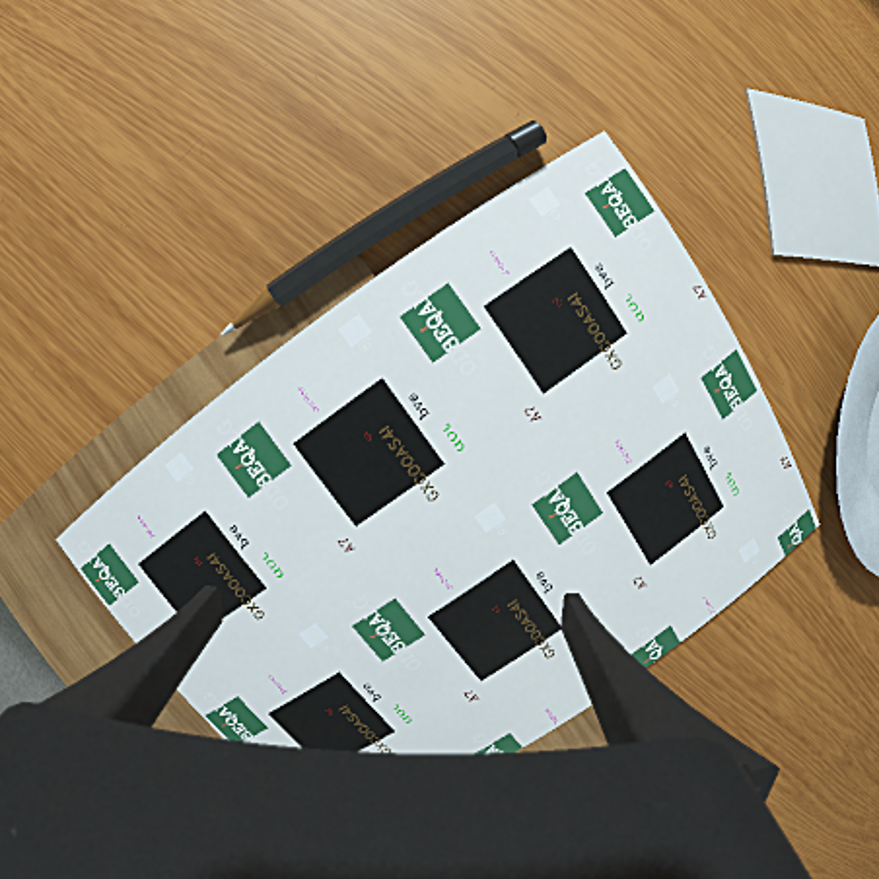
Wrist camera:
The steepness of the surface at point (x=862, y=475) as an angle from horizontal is 21°.
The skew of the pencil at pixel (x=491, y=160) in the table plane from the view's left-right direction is 33°.
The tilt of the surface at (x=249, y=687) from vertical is 90°.
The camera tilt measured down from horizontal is 81°.
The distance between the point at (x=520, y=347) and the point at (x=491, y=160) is 7cm.
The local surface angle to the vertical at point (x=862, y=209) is 90°.
